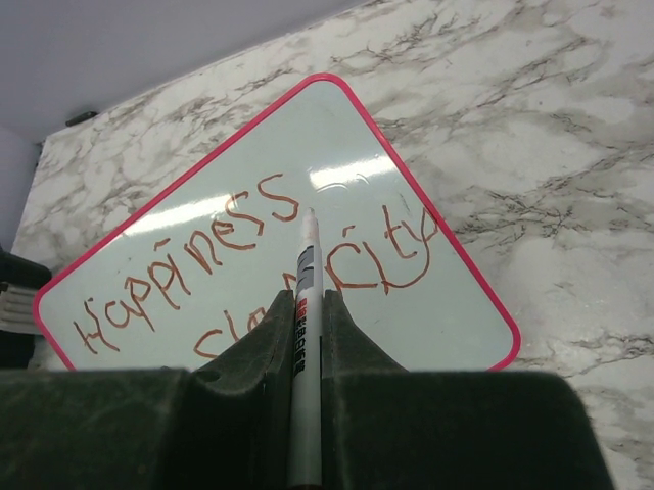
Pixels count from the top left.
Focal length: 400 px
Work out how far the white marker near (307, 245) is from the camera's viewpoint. approximately 16.5 centimeters
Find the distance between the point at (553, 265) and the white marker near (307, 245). approximately 28.3 centimeters
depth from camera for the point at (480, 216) approximately 39.8 centimeters
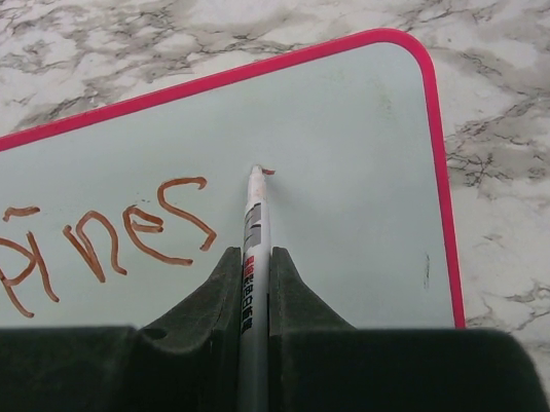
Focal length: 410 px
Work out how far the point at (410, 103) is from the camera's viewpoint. approximately 18.6 centimeters
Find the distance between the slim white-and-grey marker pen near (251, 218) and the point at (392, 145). approximately 8.0 centimeters
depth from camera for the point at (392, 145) approximately 19.2 centimeters
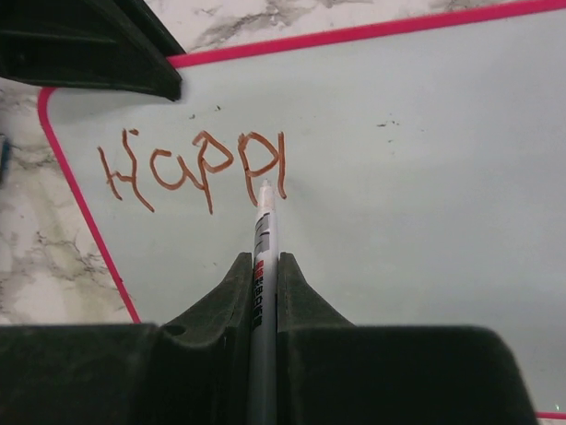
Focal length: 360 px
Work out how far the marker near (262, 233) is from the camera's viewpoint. approximately 15.4 centimeters
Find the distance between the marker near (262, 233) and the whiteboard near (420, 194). approximately 10.0 centimeters
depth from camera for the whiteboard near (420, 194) approximately 20.2 centimeters
